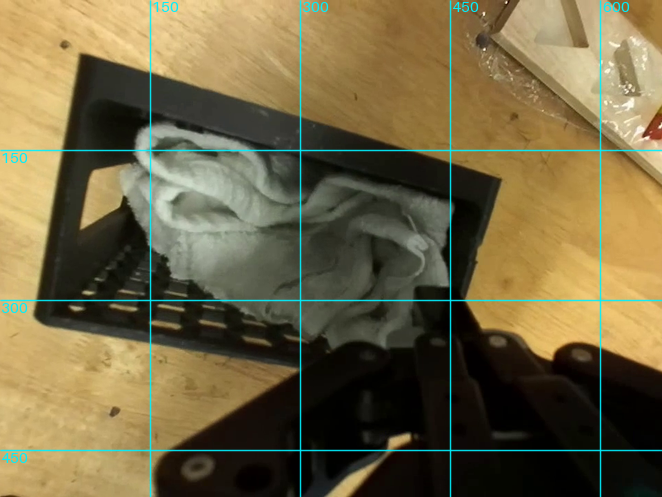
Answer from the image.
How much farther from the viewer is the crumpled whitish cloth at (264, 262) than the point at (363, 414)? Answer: 0.077 m
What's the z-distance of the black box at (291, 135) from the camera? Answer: 0.152 m
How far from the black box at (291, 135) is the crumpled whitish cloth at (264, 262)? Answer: 0.061 m
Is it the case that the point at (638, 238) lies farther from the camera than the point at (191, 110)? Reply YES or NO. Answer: YES
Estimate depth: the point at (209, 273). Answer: 0.200 m
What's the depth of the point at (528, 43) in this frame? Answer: 0.282 m
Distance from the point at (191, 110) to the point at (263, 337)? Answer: 0.079 m
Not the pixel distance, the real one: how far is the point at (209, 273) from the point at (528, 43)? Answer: 0.219 m
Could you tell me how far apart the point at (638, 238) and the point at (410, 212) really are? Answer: 0.248 m
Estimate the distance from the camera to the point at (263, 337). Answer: 0.177 m
